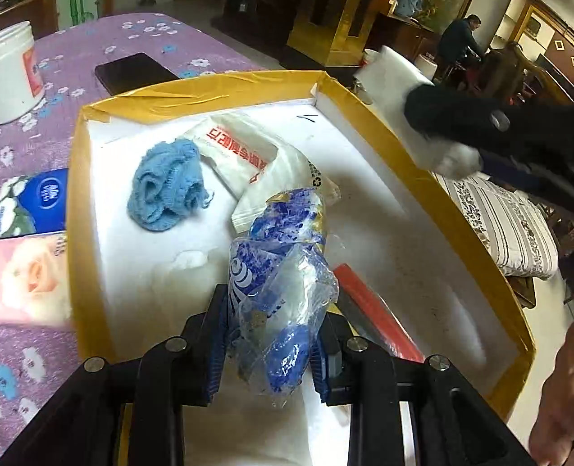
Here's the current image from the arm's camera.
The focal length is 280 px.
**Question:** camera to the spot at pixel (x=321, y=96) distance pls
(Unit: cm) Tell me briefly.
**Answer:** Looking through the camera, the spot at pixel (x=321, y=96) is about 26.6 cm away.

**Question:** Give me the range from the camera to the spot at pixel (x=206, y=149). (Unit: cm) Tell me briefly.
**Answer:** The z-distance from the camera to the spot at pixel (x=206, y=149) is 19.2 cm.

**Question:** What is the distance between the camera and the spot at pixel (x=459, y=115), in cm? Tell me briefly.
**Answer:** The range from the camera to the spot at pixel (x=459, y=115) is 7.1 cm.

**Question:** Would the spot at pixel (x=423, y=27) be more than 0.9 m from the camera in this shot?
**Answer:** yes

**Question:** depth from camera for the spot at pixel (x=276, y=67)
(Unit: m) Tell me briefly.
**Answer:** From the lens, the spot at pixel (x=276, y=67) is about 2.012 m away.

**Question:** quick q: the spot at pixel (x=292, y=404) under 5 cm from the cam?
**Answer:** no

